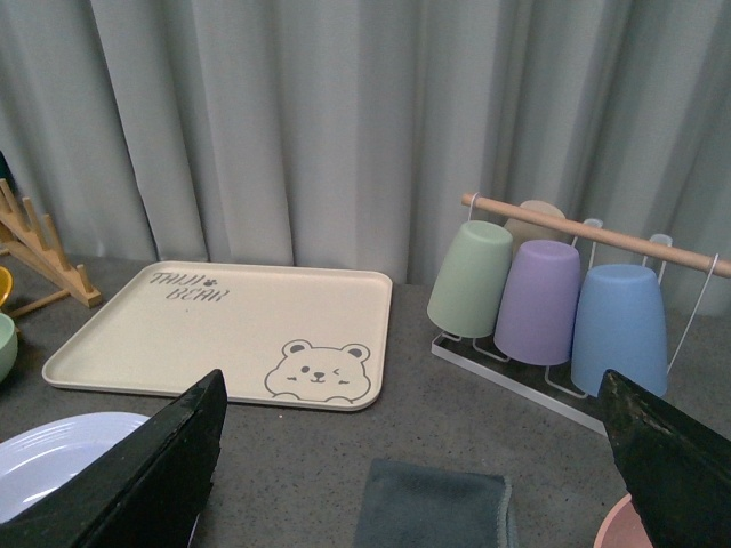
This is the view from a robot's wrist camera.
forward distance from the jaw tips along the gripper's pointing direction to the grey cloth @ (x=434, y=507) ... 14 centimetres.
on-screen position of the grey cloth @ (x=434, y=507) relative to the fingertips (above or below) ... Below.
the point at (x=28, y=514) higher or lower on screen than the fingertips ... Lower.
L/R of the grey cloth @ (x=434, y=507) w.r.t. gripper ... Right.
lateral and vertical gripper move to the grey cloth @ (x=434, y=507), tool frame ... 5 centimetres to the right, then 27 centimetres down.
